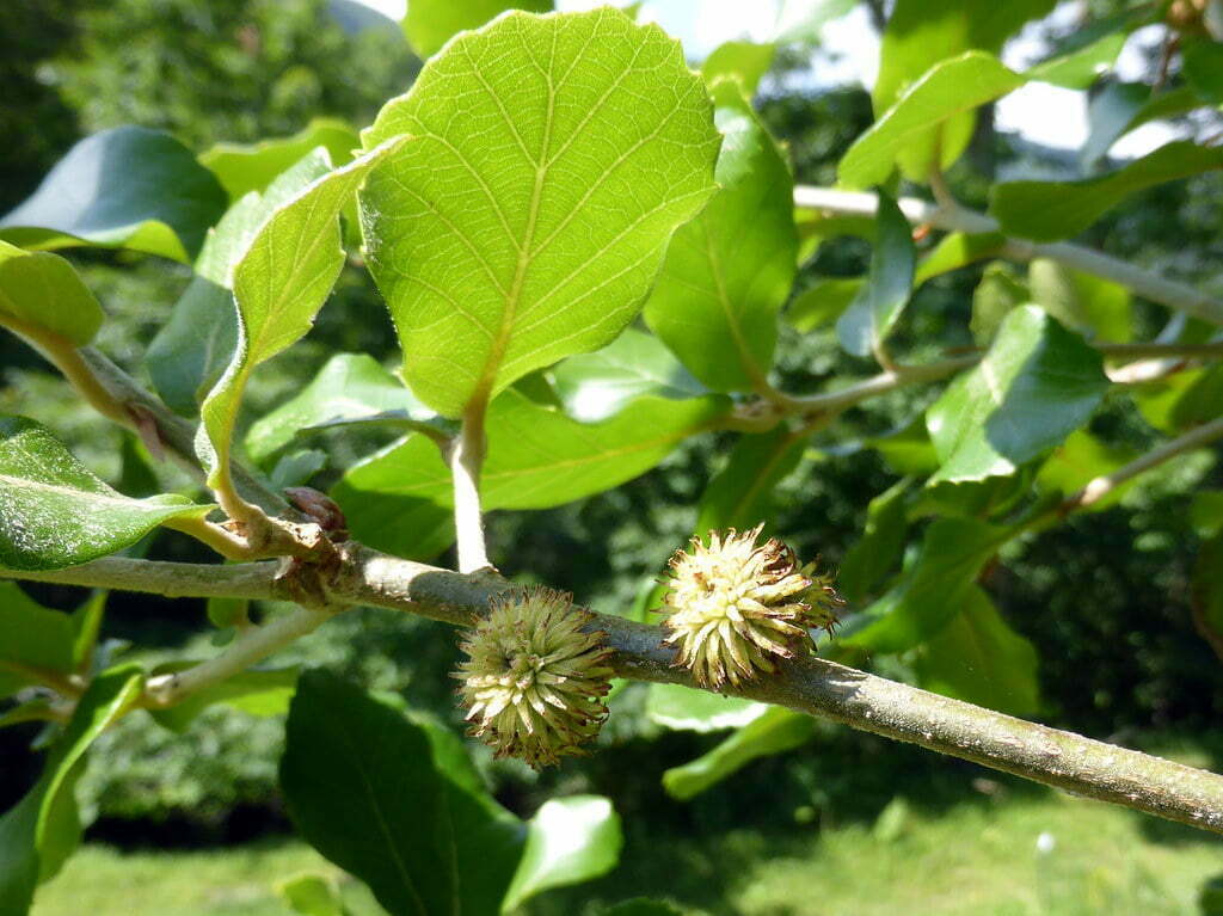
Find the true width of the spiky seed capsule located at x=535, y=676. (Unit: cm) 1.8 cm
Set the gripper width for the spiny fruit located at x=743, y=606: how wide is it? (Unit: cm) 2.0 cm
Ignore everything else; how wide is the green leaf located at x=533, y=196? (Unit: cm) 4.1 cm
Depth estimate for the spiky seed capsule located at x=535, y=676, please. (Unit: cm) 17.8 cm
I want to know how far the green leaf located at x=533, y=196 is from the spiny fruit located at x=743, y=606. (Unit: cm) 6.3 cm
